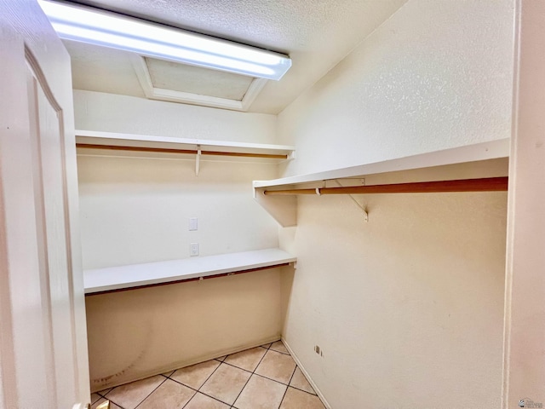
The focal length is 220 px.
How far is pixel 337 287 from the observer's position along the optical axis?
1.42 meters

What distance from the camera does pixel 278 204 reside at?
1.87m

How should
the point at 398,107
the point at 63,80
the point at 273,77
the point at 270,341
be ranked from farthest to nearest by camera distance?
the point at 270,341 → the point at 273,77 → the point at 398,107 → the point at 63,80

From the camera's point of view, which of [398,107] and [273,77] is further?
[273,77]

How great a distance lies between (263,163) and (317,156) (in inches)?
27.4

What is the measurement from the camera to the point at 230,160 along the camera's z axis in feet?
6.68

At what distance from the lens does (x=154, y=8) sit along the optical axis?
0.97 meters

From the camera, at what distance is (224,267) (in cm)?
173

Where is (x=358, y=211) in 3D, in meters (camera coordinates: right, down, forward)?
(0.48, 0.04, 1.24)

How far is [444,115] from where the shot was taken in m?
0.81

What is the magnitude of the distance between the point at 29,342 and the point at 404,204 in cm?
120

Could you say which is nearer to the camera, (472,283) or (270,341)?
(472,283)

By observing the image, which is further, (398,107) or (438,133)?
(398,107)

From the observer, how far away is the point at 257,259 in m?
1.89

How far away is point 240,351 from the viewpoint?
212cm

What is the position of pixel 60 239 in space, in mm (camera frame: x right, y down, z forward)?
(-567, 94, 592)

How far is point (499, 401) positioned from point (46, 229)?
137 cm

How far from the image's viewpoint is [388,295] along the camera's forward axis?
106cm

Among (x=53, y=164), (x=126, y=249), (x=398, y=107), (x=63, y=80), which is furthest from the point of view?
(x=126, y=249)

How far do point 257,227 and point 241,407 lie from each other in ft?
4.44

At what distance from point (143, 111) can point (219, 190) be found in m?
0.86

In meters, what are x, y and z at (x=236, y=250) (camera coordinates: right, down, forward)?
(-0.34, 0.43, 2.11)

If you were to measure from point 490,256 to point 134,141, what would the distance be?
1.92 metres
